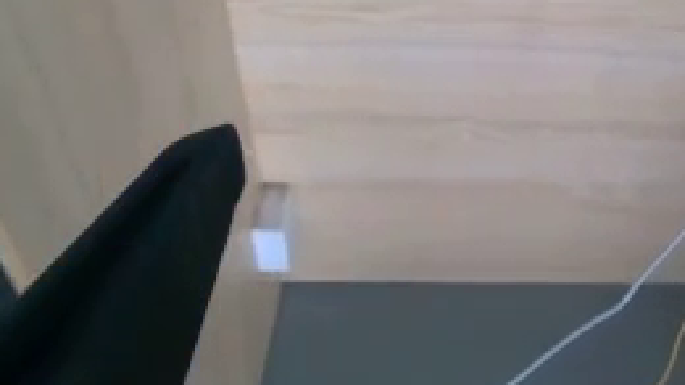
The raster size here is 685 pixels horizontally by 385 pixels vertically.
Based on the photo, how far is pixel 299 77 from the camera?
41.72 inches

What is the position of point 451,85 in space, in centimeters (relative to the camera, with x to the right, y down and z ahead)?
(12.8, -12.1, 104.7)

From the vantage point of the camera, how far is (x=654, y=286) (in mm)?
1253

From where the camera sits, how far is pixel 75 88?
64.8 cm

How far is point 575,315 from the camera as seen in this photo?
4.067ft

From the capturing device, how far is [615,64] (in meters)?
1.000

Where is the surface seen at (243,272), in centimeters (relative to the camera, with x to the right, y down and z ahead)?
(-11.0, 9.7, 110.3)

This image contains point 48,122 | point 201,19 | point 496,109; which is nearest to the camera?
point 48,122

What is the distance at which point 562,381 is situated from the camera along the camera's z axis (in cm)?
118.0

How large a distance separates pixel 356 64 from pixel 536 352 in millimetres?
472

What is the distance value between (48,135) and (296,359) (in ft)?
2.241

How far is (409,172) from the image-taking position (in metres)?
1.152

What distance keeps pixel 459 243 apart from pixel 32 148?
0.733 m

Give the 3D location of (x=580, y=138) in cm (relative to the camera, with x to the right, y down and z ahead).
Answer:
(29.3, -6.4, 108.3)

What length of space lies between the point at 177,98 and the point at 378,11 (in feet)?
0.839

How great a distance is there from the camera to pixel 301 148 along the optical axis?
114.1 centimetres

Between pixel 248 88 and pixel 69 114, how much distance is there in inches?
17.48

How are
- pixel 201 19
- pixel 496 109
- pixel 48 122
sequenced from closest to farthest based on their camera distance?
pixel 48 122 → pixel 201 19 → pixel 496 109

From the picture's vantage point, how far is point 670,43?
973mm

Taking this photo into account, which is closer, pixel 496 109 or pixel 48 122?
pixel 48 122

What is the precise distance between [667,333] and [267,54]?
2.163 ft

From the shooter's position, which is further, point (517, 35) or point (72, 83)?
point (517, 35)

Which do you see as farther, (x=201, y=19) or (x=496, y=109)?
(x=496, y=109)
